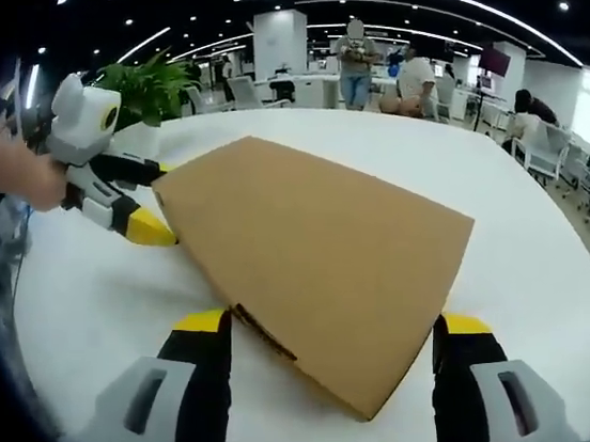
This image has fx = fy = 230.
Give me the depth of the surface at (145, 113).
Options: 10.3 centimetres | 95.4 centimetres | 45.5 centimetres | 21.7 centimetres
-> 45.5 centimetres
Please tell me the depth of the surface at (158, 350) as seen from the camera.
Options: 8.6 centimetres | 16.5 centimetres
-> 16.5 centimetres
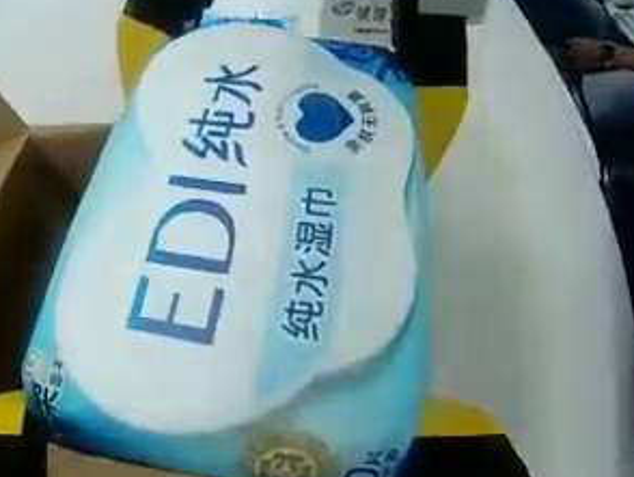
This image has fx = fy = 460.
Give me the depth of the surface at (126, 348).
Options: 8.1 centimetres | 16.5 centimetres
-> 8.1 centimetres
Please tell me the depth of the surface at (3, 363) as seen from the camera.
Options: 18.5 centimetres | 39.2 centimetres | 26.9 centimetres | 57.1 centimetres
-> 18.5 centimetres
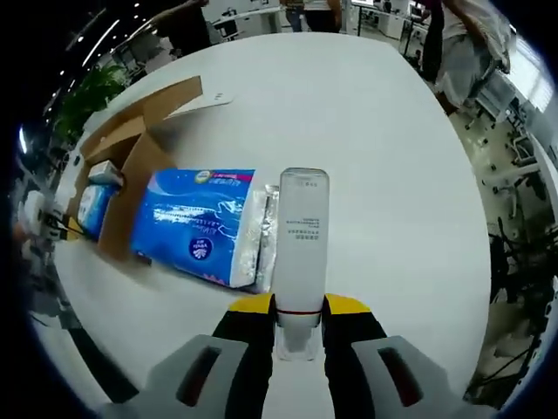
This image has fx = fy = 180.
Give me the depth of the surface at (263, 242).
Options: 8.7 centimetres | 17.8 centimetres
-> 17.8 centimetres
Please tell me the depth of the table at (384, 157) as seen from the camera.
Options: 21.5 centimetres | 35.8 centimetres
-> 21.5 centimetres
